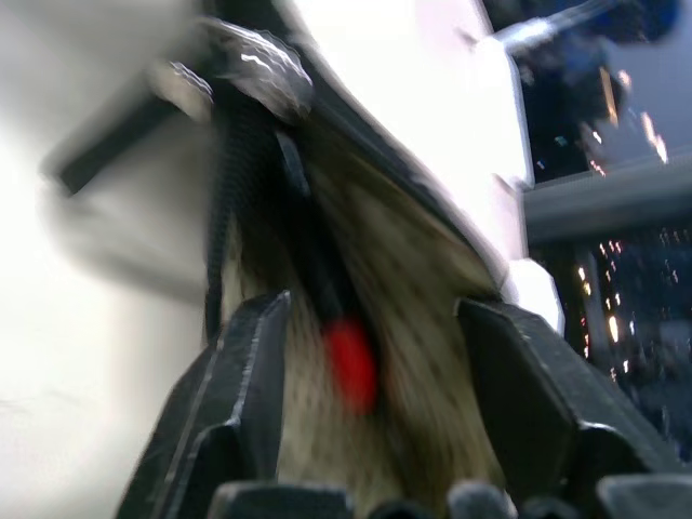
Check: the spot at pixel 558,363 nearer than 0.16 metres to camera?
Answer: Yes.
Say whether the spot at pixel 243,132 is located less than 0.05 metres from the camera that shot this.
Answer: No.
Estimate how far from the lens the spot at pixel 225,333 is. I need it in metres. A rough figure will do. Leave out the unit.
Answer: 0.07
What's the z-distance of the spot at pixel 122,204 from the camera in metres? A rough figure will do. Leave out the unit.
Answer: 0.14
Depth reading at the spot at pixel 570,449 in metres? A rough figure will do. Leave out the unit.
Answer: 0.06
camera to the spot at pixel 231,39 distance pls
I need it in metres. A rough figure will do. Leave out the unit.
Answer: 0.09
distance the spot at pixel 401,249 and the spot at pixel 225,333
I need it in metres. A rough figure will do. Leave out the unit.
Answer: 0.05
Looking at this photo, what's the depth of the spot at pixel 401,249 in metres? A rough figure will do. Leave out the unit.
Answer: 0.10
